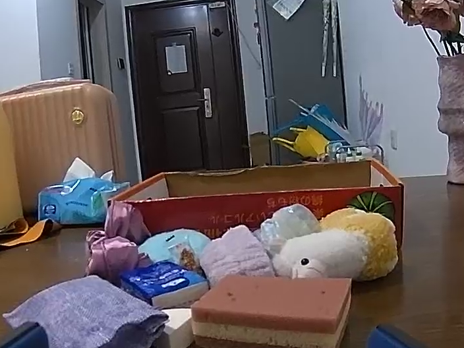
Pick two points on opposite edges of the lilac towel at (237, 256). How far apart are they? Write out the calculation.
Real size ≈ 5.6 cm
Edge pixels: (202, 268), (266, 247)
Size in pixels = √((266 − 202)² + (268 − 247)²) = 67 px
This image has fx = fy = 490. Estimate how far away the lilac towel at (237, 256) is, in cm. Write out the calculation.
Depth = focal length × real size ÷ size in pixels = 490 × 5.6 ÷ 67 = 41.0 cm
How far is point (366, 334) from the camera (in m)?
0.32
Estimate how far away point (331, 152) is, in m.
2.55
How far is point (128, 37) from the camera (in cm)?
488.0
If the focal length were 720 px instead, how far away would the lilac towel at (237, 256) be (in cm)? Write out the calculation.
Depth = focal length × real size ÷ size in pixels = 720 × 5.6 ÷ 67 = 60.2 cm
